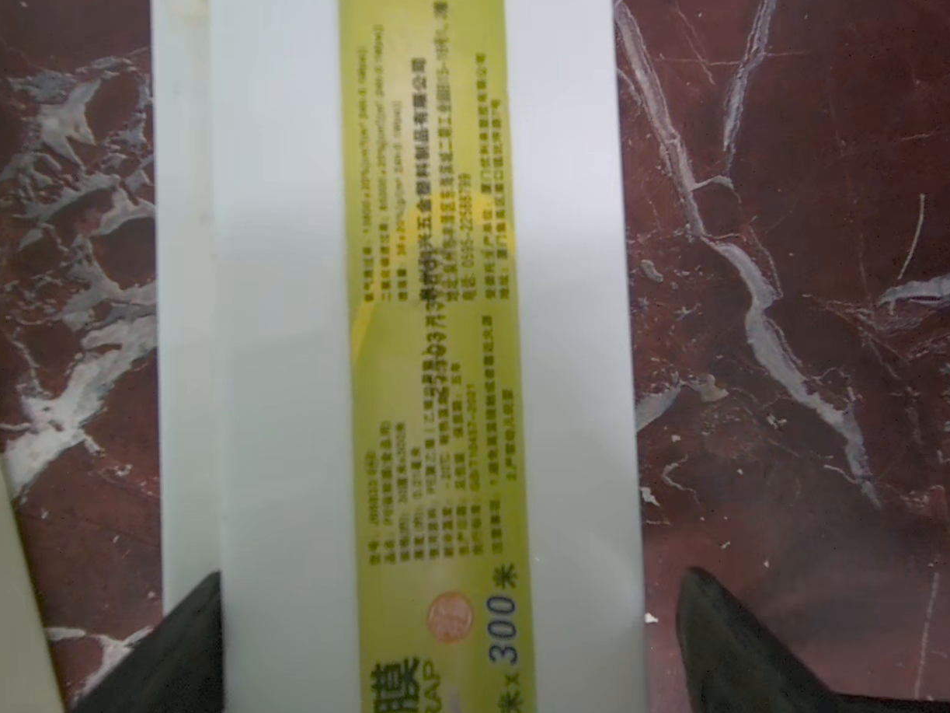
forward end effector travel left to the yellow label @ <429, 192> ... 0.029 m.
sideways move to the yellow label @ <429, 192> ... Left: 0.005 m.
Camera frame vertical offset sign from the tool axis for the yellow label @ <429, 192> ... Up.
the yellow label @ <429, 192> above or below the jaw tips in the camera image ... Above.
